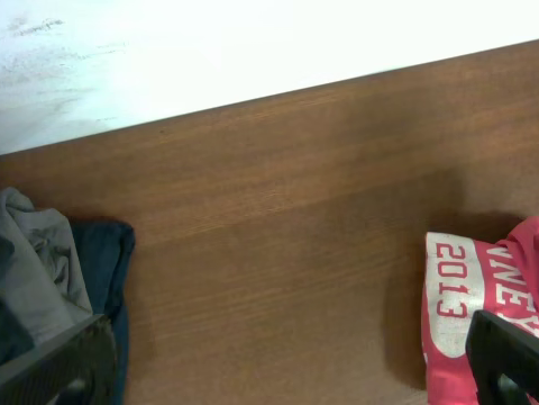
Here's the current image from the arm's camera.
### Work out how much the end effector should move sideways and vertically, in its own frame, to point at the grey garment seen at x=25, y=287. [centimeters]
The alignment correction needed for the grey garment seen at x=25, y=287 in the gripper's own frame is 22.4 cm left and 12.3 cm down.

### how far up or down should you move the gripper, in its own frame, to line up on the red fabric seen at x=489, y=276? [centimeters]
The TCP, moving up or down in the gripper frame to center on the red fabric seen at x=489, y=276, needs to go 15.7 cm down.

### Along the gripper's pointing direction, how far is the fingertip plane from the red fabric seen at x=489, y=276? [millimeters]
About 230 mm, forward only.

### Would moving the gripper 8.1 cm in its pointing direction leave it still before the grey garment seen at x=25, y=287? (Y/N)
Y

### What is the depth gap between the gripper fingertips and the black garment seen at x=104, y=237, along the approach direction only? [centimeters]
24.6 cm ahead.

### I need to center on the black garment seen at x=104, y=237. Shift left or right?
Left.

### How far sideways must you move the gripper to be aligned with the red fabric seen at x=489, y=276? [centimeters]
Just about 19.9 cm right.

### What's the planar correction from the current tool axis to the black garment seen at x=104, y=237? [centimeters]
It's 19.3 cm left and 12.2 cm down in the gripper's frame.

